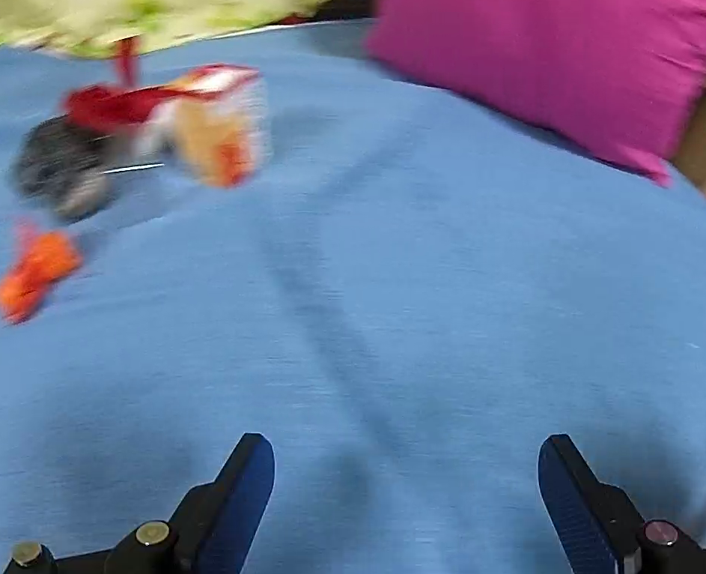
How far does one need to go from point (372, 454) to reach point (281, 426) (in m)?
0.046

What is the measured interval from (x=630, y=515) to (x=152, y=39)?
0.830 meters

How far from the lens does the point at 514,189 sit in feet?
1.171

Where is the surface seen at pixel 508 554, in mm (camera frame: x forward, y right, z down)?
(174, 68, 121)

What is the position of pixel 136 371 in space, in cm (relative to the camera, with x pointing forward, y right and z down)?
(23.1, -12.0, 4.4)

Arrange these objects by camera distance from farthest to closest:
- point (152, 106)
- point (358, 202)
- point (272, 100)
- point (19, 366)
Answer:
1. point (272, 100)
2. point (152, 106)
3. point (358, 202)
4. point (19, 366)

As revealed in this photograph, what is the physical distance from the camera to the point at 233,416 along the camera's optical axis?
0.216 m

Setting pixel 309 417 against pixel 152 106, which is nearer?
pixel 309 417

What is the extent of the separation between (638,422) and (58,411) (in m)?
0.333

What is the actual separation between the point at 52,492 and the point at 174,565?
0.581ft

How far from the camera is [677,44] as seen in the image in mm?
281

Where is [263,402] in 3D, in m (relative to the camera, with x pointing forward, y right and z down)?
(0.221, -0.045, 0.056)

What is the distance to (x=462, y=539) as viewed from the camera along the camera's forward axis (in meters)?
0.179

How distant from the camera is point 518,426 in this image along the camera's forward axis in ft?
0.715

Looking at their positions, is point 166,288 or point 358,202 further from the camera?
point 358,202

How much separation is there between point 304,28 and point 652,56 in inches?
20.80

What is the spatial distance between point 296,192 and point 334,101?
0.519 feet

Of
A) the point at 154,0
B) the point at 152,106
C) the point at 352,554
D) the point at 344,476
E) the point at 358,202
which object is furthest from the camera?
the point at 154,0

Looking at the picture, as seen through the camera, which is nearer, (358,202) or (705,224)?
(358,202)

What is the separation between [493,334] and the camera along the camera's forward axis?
0.839 feet

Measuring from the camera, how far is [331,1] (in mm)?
748

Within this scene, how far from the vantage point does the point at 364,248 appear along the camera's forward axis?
294mm

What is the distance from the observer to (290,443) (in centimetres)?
20.7
